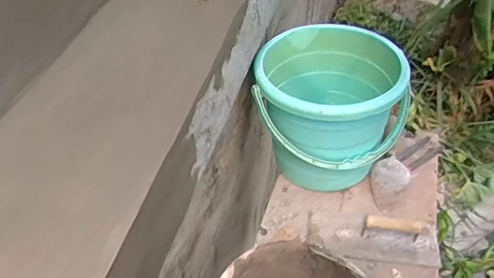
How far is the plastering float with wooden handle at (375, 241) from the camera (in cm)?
95.0
